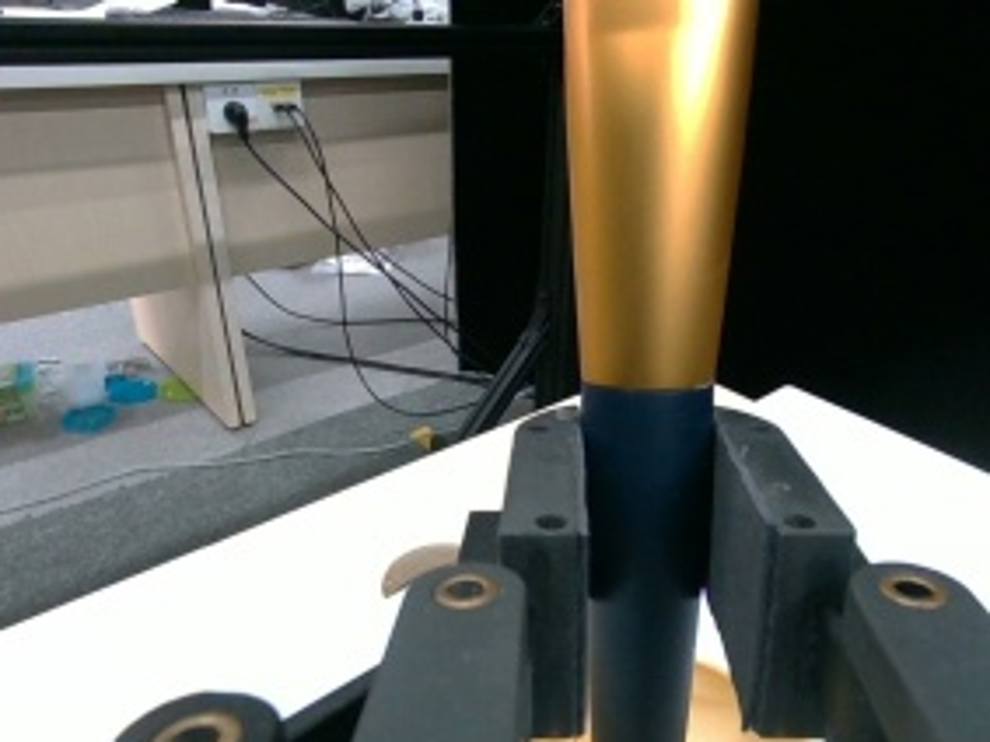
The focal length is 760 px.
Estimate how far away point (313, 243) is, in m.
1.65
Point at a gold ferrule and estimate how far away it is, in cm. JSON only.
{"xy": [655, 50], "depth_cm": 7.6}
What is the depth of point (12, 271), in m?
1.28
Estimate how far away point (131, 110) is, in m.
1.30
